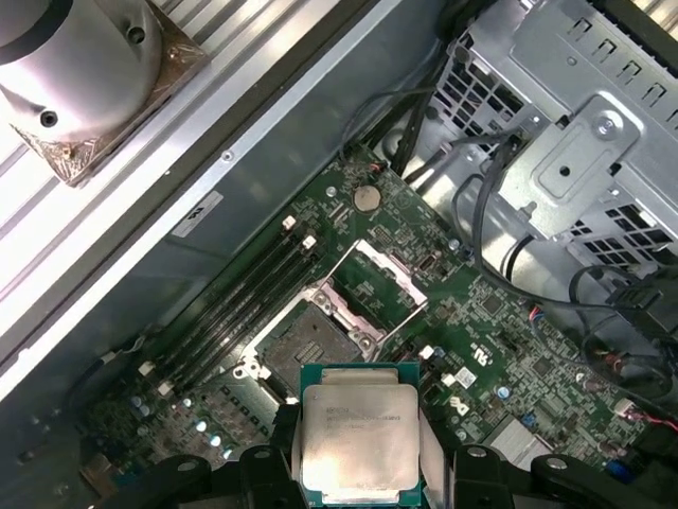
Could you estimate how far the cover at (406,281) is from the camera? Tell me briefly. Roughly 26.7cm.
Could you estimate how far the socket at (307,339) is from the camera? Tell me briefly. Roughly 31.2cm.
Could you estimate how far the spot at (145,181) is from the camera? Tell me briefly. Roughly 34.6cm.
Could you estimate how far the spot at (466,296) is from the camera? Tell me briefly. Roughly 31.5cm.
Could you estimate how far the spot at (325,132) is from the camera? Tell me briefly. Roughly 26.0cm.
